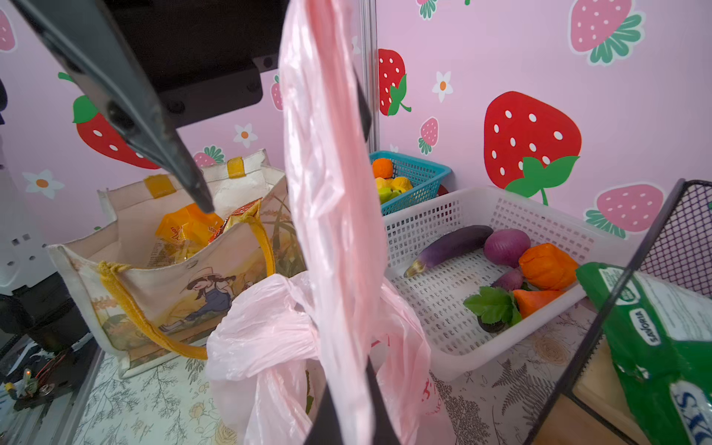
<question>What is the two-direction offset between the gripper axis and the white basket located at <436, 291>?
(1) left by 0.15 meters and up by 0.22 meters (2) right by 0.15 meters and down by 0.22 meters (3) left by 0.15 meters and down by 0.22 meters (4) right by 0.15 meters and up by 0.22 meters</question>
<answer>(2) right by 0.15 meters and down by 0.22 meters</answer>
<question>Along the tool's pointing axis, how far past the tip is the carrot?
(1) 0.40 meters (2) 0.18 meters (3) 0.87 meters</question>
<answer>(2) 0.18 meters</answer>
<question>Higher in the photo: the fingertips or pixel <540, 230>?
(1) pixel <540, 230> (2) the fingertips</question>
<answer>(1) pixel <540, 230></answer>
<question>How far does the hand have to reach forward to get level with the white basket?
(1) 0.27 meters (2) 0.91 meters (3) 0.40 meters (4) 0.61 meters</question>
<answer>(1) 0.27 meters</answer>
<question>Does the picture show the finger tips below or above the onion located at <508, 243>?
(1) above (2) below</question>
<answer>(2) below</answer>
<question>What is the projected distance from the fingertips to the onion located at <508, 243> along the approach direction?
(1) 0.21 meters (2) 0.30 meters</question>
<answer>(2) 0.30 meters</answer>
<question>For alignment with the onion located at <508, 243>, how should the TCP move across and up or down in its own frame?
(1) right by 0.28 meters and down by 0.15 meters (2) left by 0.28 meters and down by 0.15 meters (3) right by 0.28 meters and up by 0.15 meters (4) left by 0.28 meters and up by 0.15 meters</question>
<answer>(1) right by 0.28 meters and down by 0.15 meters</answer>
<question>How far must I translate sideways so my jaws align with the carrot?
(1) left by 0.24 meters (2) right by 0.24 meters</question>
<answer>(2) right by 0.24 meters</answer>
